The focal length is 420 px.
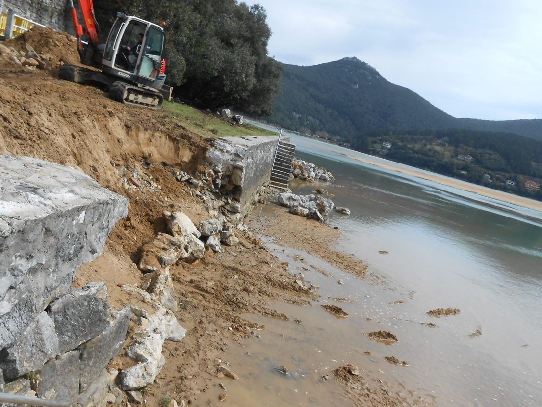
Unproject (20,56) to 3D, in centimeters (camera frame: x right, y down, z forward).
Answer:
(-652, -382, 1074)

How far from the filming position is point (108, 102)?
9.29 meters

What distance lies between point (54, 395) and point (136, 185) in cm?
487

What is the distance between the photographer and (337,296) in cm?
795

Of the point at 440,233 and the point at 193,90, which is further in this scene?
the point at 193,90

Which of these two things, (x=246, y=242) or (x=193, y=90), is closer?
(x=246, y=242)

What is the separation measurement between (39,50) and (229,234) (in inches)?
362

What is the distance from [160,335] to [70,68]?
343 inches

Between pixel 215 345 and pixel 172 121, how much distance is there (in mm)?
7197

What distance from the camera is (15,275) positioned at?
249 centimetres

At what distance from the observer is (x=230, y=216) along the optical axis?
9853mm

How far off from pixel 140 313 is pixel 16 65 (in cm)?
870

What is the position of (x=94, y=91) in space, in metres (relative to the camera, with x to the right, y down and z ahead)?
(-4.41, -2.81, 10.38)

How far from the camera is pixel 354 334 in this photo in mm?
6685

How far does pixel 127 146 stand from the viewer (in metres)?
8.29

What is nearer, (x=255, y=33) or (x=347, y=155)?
(x=255, y=33)

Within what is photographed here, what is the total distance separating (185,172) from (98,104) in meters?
2.27

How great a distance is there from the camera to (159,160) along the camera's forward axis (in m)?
8.99

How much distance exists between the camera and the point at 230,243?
8443 millimetres

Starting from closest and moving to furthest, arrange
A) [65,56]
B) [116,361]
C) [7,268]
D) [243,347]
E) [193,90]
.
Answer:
[7,268] → [116,361] → [243,347] → [65,56] → [193,90]

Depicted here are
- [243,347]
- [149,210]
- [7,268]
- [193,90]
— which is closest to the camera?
[7,268]

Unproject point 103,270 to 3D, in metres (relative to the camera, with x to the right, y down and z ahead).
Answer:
(-1.83, 0.73, 4.54)

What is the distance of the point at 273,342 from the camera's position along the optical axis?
569cm
